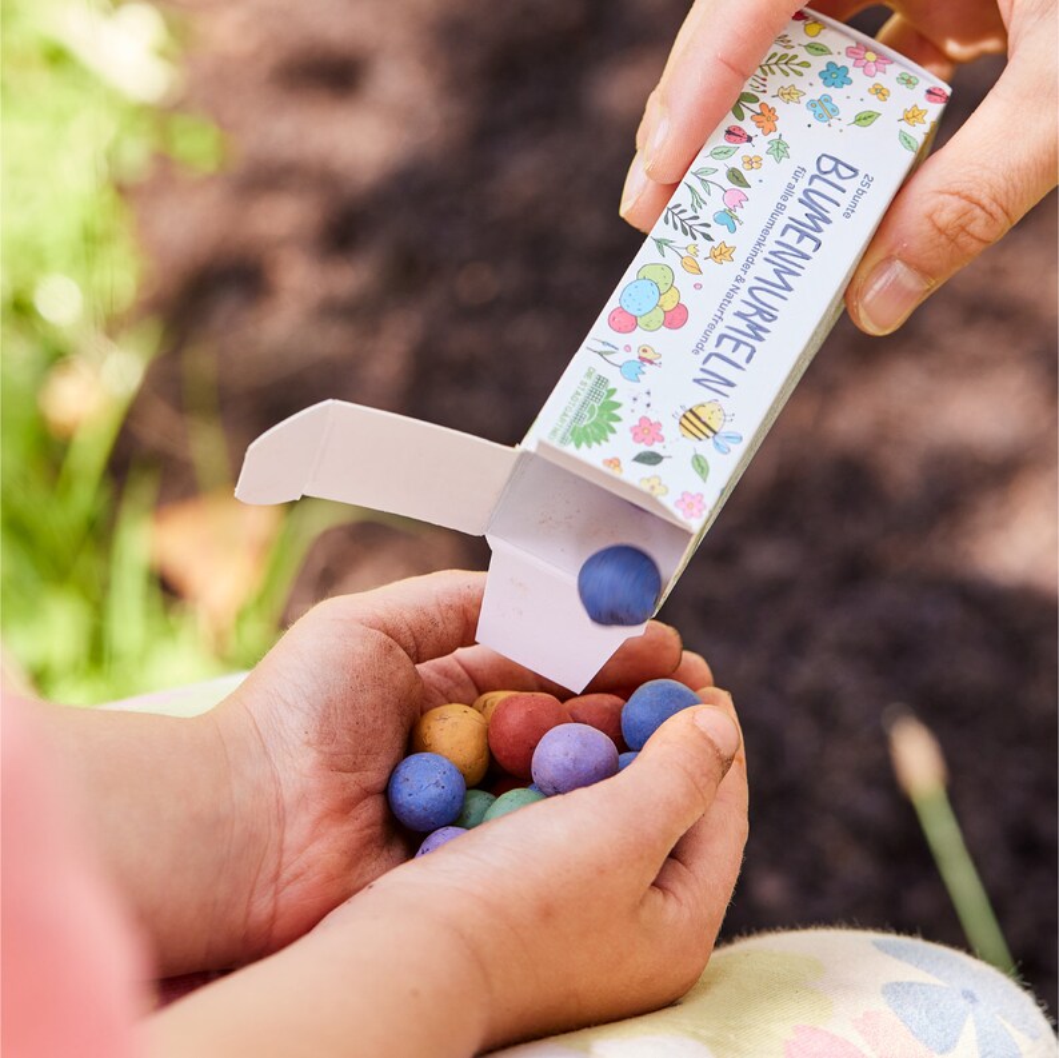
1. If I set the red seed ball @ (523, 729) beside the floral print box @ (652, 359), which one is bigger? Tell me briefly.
It'd be the floral print box.
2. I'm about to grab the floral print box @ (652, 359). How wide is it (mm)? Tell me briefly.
It's about 38 mm across.
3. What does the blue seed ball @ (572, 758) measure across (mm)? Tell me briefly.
17 mm wide.
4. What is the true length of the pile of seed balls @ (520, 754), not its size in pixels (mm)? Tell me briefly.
My estimate is 66 mm.
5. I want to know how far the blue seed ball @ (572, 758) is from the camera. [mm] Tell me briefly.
The depth is 353 mm.
